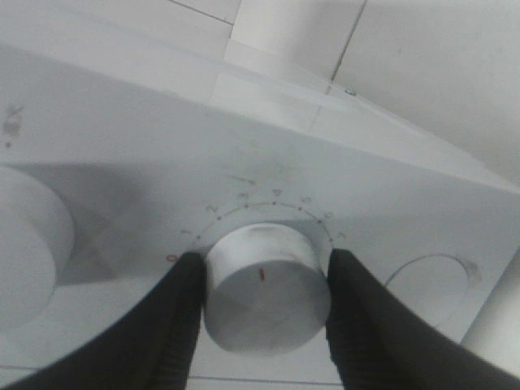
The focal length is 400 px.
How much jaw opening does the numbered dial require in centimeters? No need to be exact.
About 3 cm.

